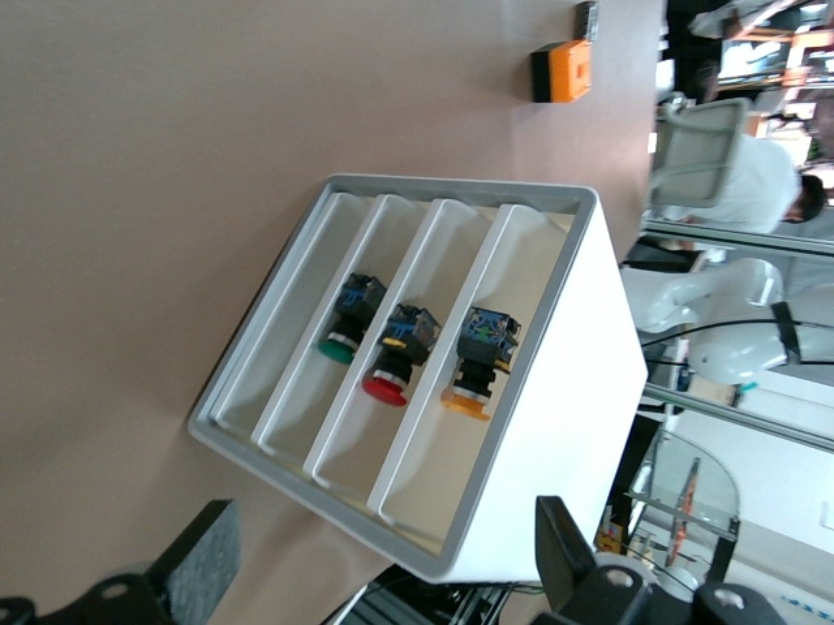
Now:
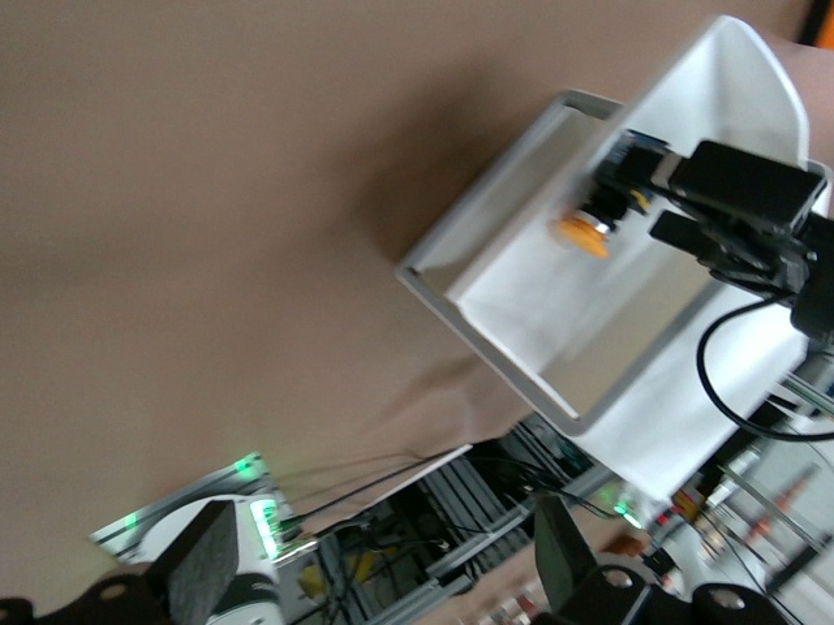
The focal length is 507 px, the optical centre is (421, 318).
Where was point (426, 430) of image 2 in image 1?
[303, 594]
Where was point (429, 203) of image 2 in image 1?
[208, 333]
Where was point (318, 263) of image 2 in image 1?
[67, 450]
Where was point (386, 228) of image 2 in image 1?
[158, 377]
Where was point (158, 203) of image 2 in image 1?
out of view
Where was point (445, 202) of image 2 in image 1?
[228, 326]
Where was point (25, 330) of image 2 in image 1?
out of view
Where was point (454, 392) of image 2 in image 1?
[322, 536]
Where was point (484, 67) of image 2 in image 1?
[224, 169]
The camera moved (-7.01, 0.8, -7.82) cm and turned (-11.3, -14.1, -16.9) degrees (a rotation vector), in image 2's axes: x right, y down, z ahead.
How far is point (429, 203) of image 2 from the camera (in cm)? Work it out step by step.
In image 1: (208, 333)
Lens distortion: small
Without the rotation = (208, 333) rotated by (11.3, 14.1, 16.9) degrees = (358, 193)
Shift in x = 358 - 429 = -71 px
Pixels from centre = 358 - 421 = -63 px
Depth = (focal length * move right - pixels from centre * move ahead) / shift = (507 * (-7.01) - (-63) * (-7.82)) / (-71) = (-3554.07 - 492.66) / (-71) = -4046.73 / (-71) = 57.0 cm
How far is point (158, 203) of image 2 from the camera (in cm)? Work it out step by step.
In image 1: out of view, so can't triangulate
Estimated depth: about 41.1 cm
